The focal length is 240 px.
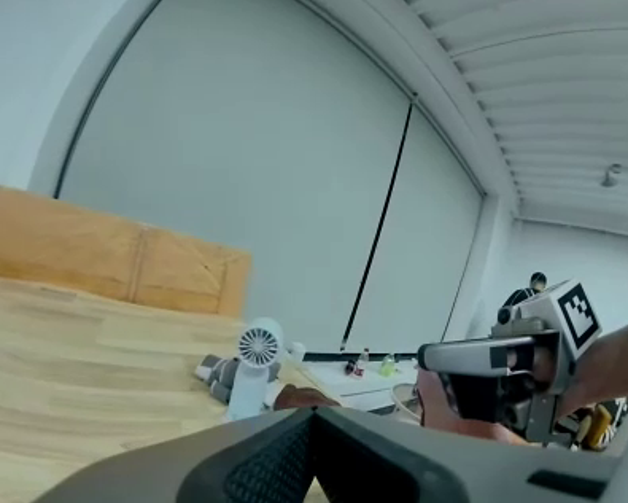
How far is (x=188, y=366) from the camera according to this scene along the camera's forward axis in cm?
42.5

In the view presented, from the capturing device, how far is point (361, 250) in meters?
1.65

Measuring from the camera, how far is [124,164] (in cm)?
85.5

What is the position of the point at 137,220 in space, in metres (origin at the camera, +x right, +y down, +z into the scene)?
(-0.757, -0.157, 0.907)

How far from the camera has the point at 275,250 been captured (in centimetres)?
129.2

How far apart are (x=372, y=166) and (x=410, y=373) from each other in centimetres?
173.9

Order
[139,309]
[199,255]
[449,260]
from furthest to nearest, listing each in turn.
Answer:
1. [449,260]
2. [199,255]
3. [139,309]

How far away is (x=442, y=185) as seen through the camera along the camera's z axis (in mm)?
2181

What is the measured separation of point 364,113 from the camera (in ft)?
5.05

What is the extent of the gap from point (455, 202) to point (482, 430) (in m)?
2.67

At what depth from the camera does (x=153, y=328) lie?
1.787 feet

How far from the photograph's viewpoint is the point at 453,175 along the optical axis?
2.31m

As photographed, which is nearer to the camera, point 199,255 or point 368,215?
point 199,255

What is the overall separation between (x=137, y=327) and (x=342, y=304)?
4.233 feet

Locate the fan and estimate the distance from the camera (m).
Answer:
[256, 354], 0.282 m

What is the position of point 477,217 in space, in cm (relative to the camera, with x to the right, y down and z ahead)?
(210.6, -49.9, 280.8)

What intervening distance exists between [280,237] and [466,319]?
257.3 cm

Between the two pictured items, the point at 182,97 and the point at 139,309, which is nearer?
the point at 139,309
